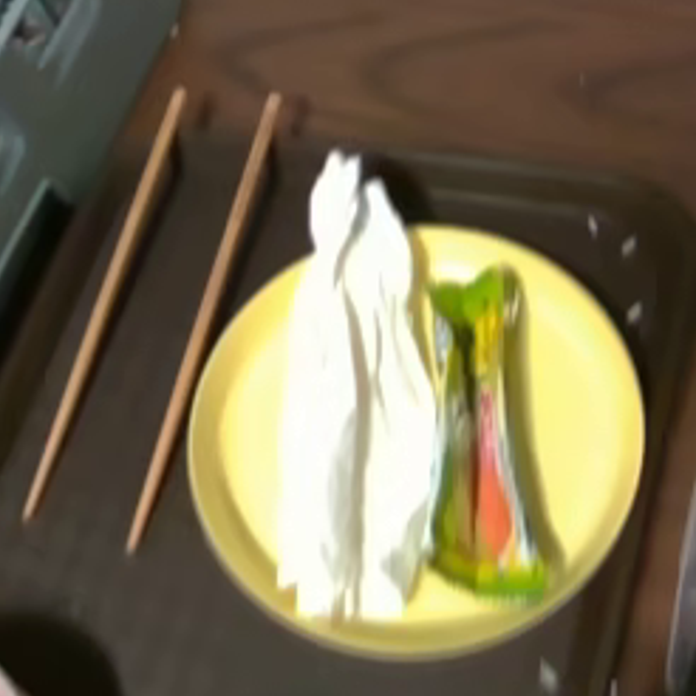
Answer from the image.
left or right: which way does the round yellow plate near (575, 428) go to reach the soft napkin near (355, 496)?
left

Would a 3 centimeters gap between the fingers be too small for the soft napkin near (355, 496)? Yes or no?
yes

